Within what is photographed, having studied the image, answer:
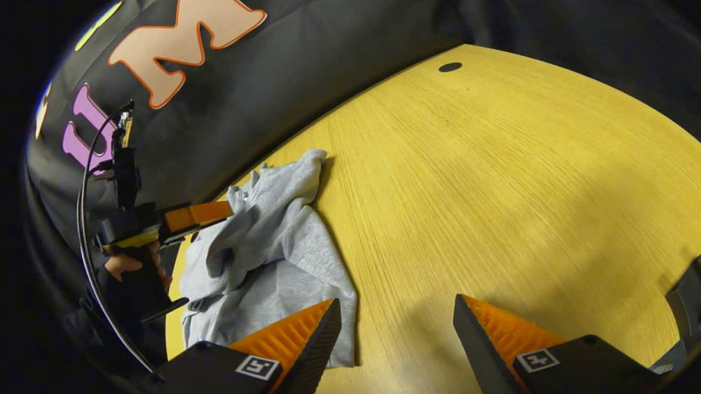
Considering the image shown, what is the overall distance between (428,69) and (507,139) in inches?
15.23

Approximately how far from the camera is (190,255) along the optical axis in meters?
0.518

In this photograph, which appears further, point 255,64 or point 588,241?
point 255,64

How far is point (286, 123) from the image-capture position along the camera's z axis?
647 millimetres

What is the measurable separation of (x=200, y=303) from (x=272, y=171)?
34.8cm

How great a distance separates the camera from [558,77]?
10.09 inches

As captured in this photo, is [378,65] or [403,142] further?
[378,65]

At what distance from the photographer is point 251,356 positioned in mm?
71

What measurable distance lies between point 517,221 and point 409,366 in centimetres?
17.6

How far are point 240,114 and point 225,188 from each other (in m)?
0.292

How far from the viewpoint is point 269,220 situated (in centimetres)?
34.7

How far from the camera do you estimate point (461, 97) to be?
0.359 metres

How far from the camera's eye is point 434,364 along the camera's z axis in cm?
14.7

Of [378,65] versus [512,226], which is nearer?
[512,226]

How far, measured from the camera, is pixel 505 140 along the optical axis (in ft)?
0.822

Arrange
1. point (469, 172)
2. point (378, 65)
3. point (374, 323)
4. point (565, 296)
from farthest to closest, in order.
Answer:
point (378, 65)
point (469, 172)
point (374, 323)
point (565, 296)

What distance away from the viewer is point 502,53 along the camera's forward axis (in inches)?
15.69

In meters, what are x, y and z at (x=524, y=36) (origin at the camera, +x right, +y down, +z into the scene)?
(0.563, -0.653, 0.515)

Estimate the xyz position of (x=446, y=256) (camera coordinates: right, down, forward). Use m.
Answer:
(0.087, 0.063, 0.208)

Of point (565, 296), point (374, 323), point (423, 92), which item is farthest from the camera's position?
point (423, 92)

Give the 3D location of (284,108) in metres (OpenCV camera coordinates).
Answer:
(-0.186, -0.268, 0.613)

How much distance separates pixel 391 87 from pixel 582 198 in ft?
1.694

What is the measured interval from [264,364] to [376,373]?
0.156 metres
